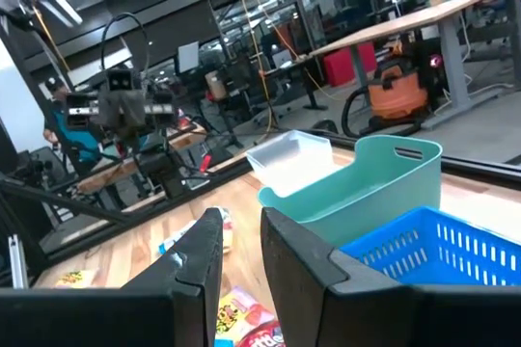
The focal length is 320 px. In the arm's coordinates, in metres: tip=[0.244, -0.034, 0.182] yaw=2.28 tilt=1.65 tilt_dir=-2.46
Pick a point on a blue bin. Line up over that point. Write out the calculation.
Blue bin: at (428, 250)
Where the gripper would land: below the picture
Offset right in the picture ≈ 0.137 m
Offset up in the picture ≈ 0.170 m
Picture right, in the arm's axes = (cos(yaw), sin(yaw)) = (cos(2.28), sin(2.28)) = (-0.651, 0.759)
Picture up, in the arm's axes = (-sin(yaw), cos(yaw)) = (-0.759, -0.651)
Move = offset right × picture right + offset up × picture up = 0.137 × (-0.651, 0.759) + 0.170 × (-0.759, -0.651) = (-0.218, -0.007) m
Target = tip + move = (0.244, -0.034) + (-0.218, -0.007) = (0.026, -0.041) m
Length of the move = √((-0.218)² + (-0.007)²) = 0.218 m
Lined up already (within 0.02 m)? 0.218 ≥ 0.02, so no
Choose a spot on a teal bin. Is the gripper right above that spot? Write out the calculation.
Teal bin: at (375, 203)
Where the gripper would land: below the picture
Offset right in the picture ≈ 0.112 m
Offset up in the picture ≈ 0.201 m
Picture right, in the arm's axes = (cos(yaw), sin(yaw)) = (cos(2.28), sin(2.28)) = (-0.651, 0.759)
Picture up, in the arm's axes = (-sin(yaw), cos(yaw)) = (-0.759, -0.651)
Move = offset right × picture right + offset up × picture up = 0.112 × (-0.651, 0.759) + 0.201 × (-0.759, -0.651) = (-0.225, -0.046) m
Target = tip + move = (0.244, -0.034) + (-0.225, -0.046) = (0.019, -0.080) m
Length of the move = √((-0.225)² + (-0.046)²) = 0.230 m
Lined up (within 0.02 m)? 0.230 ≥ 0.02, so no
